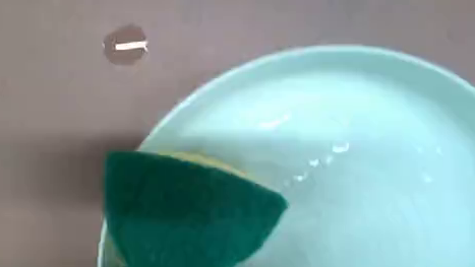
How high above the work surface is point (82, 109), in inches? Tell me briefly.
It's 0.0 inches up.

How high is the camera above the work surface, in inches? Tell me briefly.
It's 6.7 inches up.

